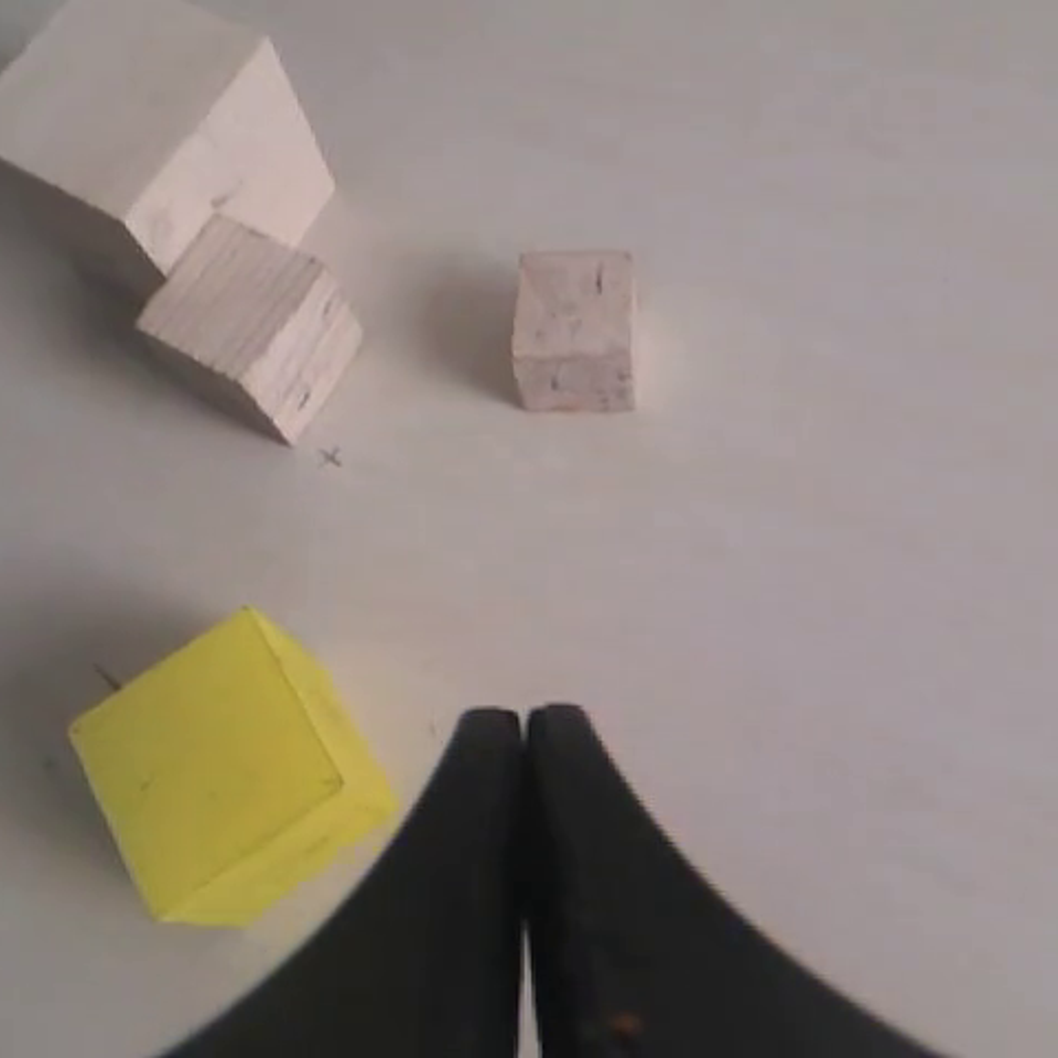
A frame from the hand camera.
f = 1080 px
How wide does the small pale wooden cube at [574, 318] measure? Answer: Roughly 3.9 cm.
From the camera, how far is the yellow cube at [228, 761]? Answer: Roughly 29.6 cm.
